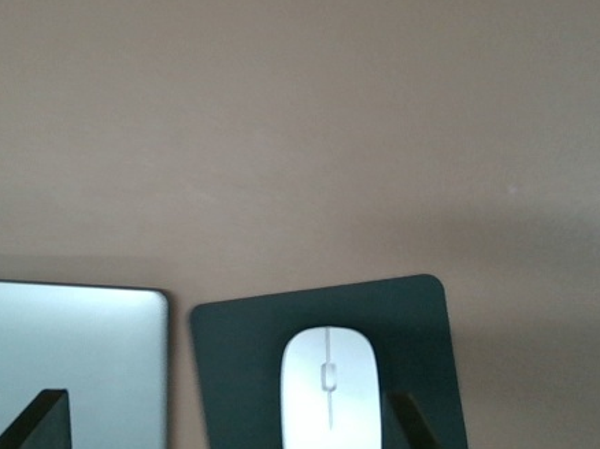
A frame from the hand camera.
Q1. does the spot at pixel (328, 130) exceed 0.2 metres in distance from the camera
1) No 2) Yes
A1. 2

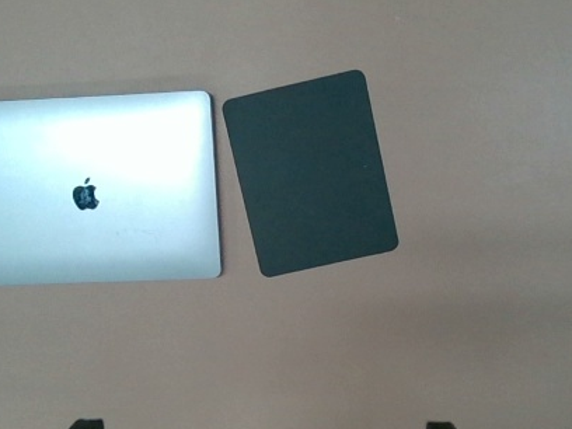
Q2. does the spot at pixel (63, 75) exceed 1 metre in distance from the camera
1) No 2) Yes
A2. 1

